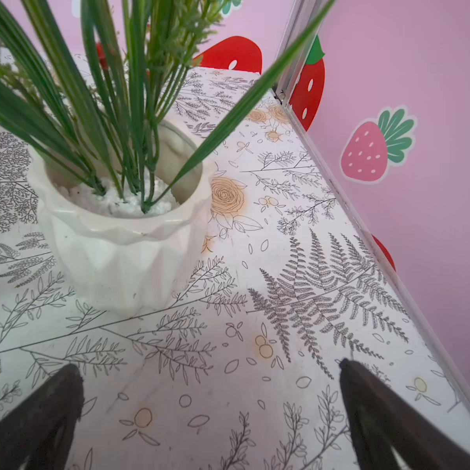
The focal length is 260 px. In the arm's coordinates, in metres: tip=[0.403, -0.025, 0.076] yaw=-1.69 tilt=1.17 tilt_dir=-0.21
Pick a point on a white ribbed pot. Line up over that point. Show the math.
White ribbed pot: pixel (126, 260)
Going straight down, the gripper lands at: (188, 409)
Offset right in the image ≈ -0.038 m
Offset up in the image ≈ 0.043 m
Image right, in the arm's axes = (cos(yaw), sin(yaw)) = (cos(-1.69), sin(-1.69)) = (-0.119, -0.993)
Image up, in the arm's axes = (-sin(yaw), cos(yaw)) = (0.993, -0.119)
Move = offset right · image right + offset up · image up = -0.038 · (-0.119, -0.993) + 0.043 · (0.993, -0.119) = (0.047, 0.033) m
Target = tip + move = (0.403, -0.025) + (0.047, 0.033) = (0.450, 0.008) m
Length of the move = √(0.047² + 0.033²) = 0.057 m
Already lined up (within 0.02 m)? 0.057 ≥ 0.02, so no
